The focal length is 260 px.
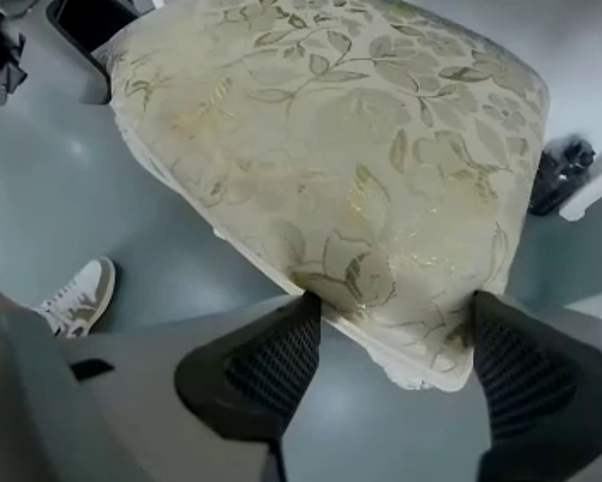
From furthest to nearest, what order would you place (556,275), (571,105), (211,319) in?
(556,275), (571,105), (211,319)

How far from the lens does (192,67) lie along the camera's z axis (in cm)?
12.6

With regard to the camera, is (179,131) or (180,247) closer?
(179,131)

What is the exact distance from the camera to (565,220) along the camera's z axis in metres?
0.47

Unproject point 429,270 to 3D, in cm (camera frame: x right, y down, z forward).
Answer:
(4.6, 1.3, 8.9)

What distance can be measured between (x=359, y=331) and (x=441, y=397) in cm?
54.2

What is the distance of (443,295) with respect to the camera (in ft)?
0.29

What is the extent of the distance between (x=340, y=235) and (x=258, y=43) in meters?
0.11

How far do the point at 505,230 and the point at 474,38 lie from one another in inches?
4.84

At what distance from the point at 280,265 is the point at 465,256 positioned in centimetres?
7.0

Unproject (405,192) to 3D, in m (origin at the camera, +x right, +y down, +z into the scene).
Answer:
(0.039, -0.017, 0.092)

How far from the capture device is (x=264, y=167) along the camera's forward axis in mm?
107

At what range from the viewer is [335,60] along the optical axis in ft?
0.35

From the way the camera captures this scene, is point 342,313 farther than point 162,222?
No

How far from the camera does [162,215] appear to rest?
65.7 cm

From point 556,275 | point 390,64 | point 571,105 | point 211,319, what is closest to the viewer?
point 211,319

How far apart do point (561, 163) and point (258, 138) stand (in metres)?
0.64

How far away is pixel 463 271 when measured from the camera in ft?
0.28

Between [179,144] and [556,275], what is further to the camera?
[556,275]

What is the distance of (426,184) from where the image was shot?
9.1 centimetres

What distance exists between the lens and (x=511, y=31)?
282mm

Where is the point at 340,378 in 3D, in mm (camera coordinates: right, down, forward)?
(64, 279, 524)

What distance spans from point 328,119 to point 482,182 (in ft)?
0.24
